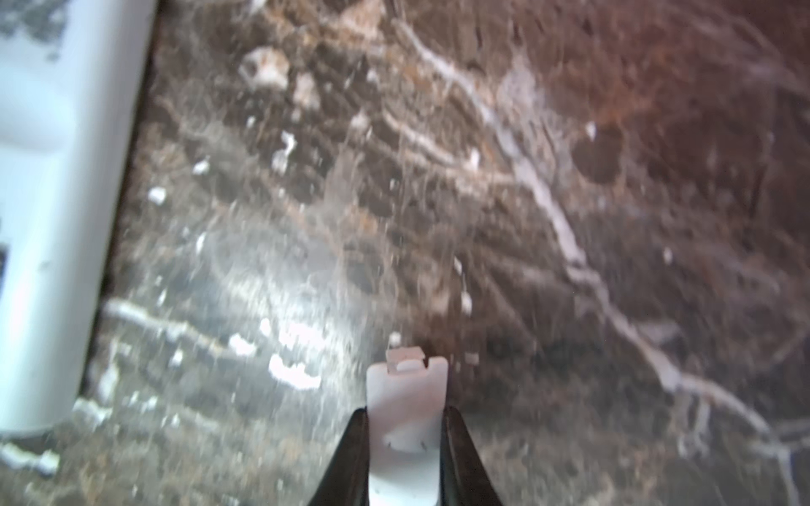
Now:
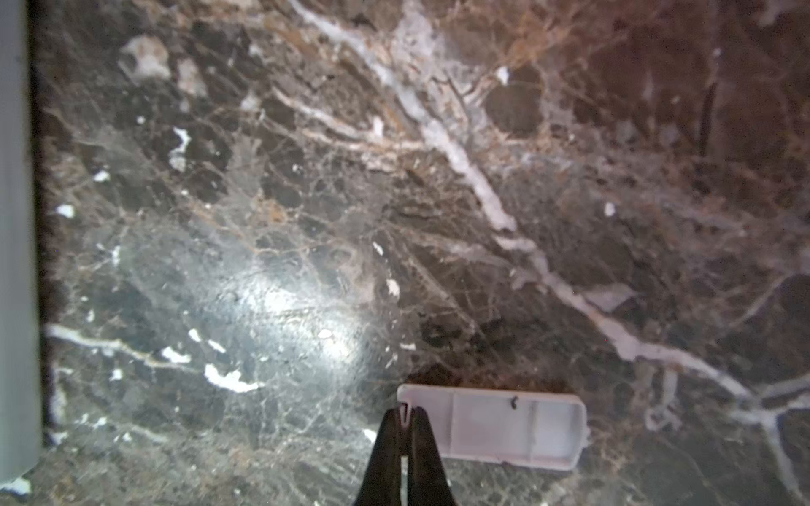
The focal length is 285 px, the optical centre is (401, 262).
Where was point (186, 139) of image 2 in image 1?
[292, 144]
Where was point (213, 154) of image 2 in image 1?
[316, 160]
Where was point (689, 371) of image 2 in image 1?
[721, 404]
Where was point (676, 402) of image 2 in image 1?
[706, 430]
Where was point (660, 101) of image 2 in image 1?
[720, 170]
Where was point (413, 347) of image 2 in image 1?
[476, 358]
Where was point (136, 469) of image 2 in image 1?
[179, 451]
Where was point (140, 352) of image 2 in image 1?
[207, 336]
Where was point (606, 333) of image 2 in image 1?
[652, 362]
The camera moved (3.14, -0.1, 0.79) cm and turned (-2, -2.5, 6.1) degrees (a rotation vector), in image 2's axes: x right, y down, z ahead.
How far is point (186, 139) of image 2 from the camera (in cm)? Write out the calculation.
Match in image 1: (292, 144)
Lens distortion: small
With the camera's turn undone = (292, 144) rotated by (2, 2.5, -6.1) degrees = (292, 146)
Parallax in x = 292 - 186 = 106 px
Pixels from centre = 292 - 401 = -109 px
Depth = (focal length * move right - pixels from centre * move ahead) / parallax = (285 * 3.14 - (-109) * 0.79) / 106 = (894.9 - (-86.11)) / 106 = 981.01 / 106 = 9.3 cm
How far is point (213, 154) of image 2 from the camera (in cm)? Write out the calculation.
Match in image 1: (316, 160)
Lens distortion: small
With the camera's turn undone = (316, 160) rotated by (2, 2.5, -6.1) degrees = (318, 159)
Parallax in x = 318 - 213 = 105 px
Pixels from centre = 318 - 401 = -83 px
Depth = (focal length * move right - pixels from centre * move ahead) / parallax = (285 * 3.14 - (-83) * 0.79) / 105 = (894.9 - (-65.57)) / 105 = 960.47 / 105 = 9.1 cm
